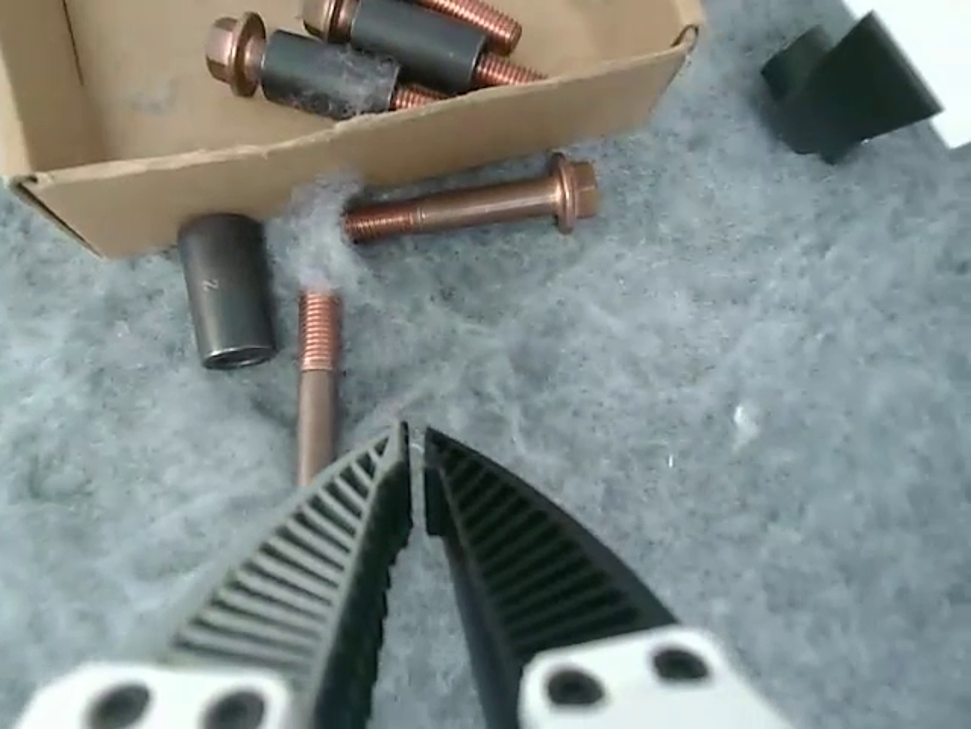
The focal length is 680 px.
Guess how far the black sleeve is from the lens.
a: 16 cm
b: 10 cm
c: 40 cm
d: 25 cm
a
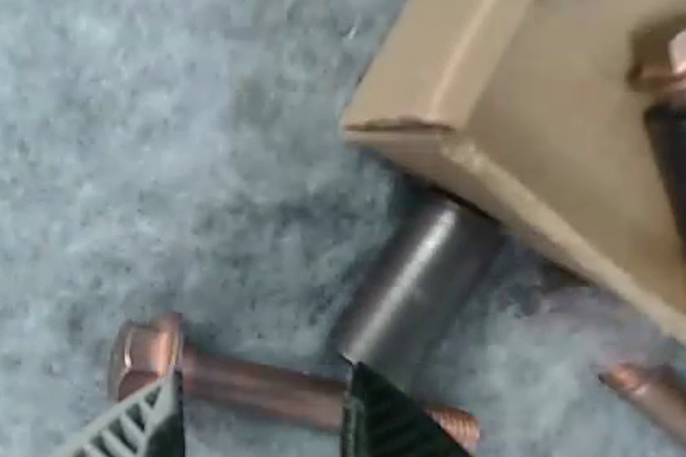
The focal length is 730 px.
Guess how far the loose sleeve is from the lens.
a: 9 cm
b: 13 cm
b
